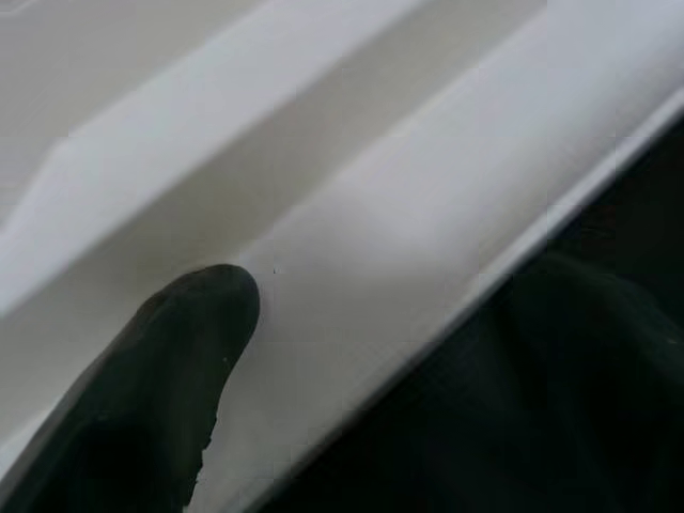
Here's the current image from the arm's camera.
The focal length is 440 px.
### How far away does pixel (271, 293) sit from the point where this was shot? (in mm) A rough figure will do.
Roughly 105 mm.

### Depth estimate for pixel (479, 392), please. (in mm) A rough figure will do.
Roughly 90 mm.

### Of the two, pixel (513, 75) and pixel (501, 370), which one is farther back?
Pixel (513, 75).

